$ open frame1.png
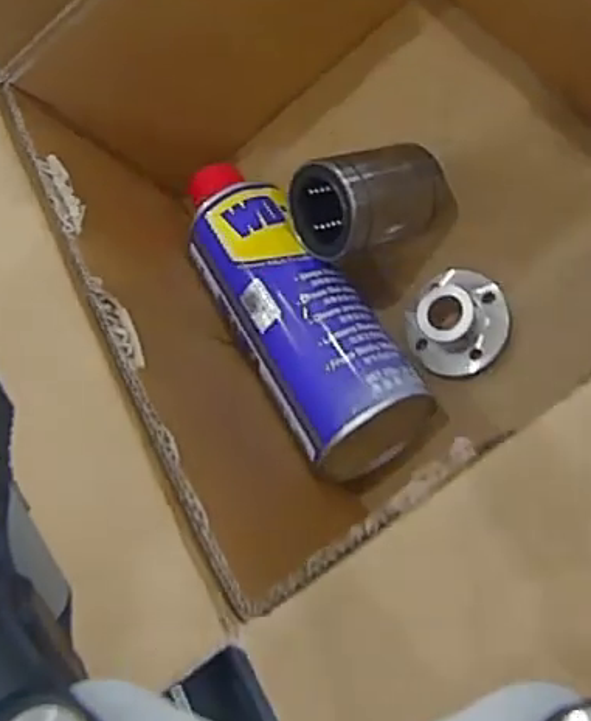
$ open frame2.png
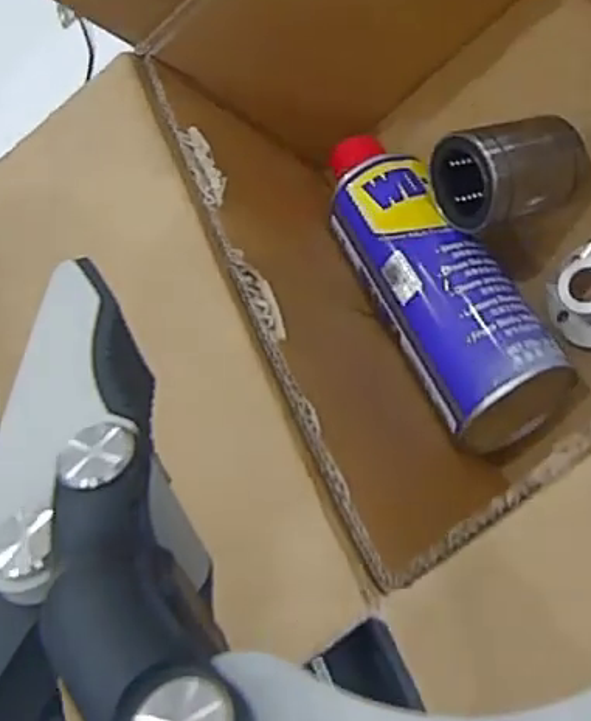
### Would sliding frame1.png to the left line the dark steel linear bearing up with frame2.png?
no

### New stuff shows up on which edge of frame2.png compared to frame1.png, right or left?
left

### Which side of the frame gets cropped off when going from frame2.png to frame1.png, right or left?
left

